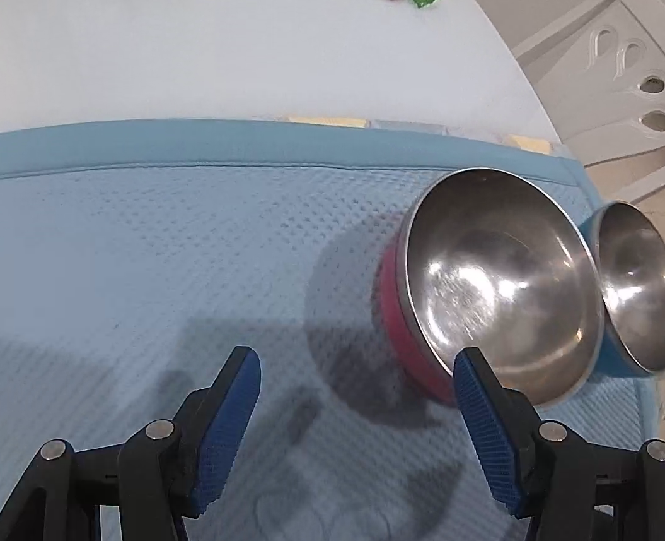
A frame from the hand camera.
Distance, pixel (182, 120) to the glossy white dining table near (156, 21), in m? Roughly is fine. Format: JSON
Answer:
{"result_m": 0.13}
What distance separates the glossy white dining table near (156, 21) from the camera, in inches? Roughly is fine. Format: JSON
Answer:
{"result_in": 10}
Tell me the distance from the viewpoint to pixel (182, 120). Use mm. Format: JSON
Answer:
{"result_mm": 212}
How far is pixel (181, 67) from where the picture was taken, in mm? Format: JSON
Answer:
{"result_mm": 239}
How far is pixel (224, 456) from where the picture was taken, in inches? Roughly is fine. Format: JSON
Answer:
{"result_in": 3}
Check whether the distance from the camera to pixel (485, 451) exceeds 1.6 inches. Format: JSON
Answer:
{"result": true}
